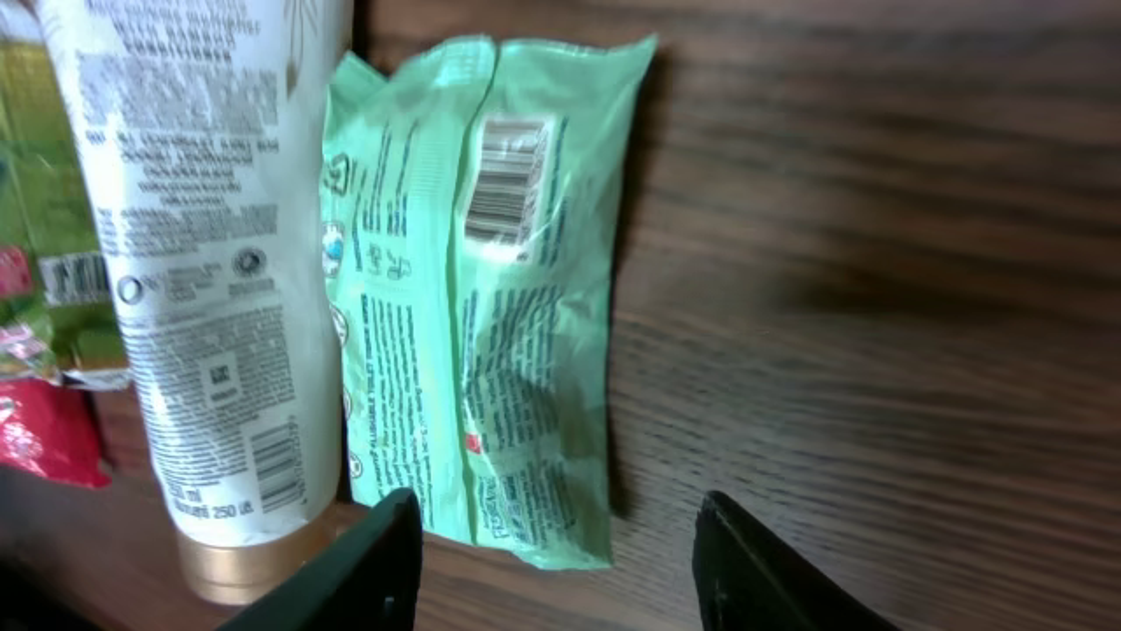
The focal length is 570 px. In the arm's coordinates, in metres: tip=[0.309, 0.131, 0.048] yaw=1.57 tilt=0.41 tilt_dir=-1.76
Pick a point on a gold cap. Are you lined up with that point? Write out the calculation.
Gold cap: pixel (232, 575)
Where the gripper would land: (642, 382)
Gap right in the image ≈ -0.109 m
Gap up in the image ≈ -0.066 m
Image right, in the arm's axes = (cos(yaw), sin(yaw)) = (cos(1.57), sin(1.57)) = (0.001, 1.000)
Image up, in the arm's axes = (-sin(yaw), cos(yaw)) = (-1.000, 0.001)
Move = gap right * image right + gap up * image up = -0.109 * (0.001, 1.000) + (-0.066) * (-1.000, 0.001) = (0.066, -0.109) m
Target = tip + move = (0.309, 0.131) + (0.066, -0.109) = (0.375, 0.022) m
Distance to move = sqrt(0.066^2 + (-0.109)^2) = 0.127 m
Lined up (within 0.02 m)? 0.127 >= 0.02, so no
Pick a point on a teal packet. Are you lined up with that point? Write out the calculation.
Teal packet: pixel (477, 146)
Where the gripper would land: (642, 382)
Gap right in the image ≈ -0.029 m
Gap up in the image ≈ 0.058 m
Image right, in the arm's axes = (cos(yaw), sin(yaw)) = (cos(1.57), sin(1.57)) = (0.001, 1.000)
Image up, in the arm's axes = (-sin(yaw), cos(yaw)) = (-1.000, 0.001)
Move = gap right * image right + gap up * image up = -0.029 * (0.001, 1.000) + 0.058 * (-1.000, 0.001) = (-0.058, -0.029) m
Target = tip + move = (0.309, 0.131) + (-0.058, -0.029) = (0.251, 0.102) m
Distance to move = sqrt((-0.058)^2 + (-0.029)^2) = 0.065 m
Lined up (within 0.02 m)? 0.065 >= 0.02, so no
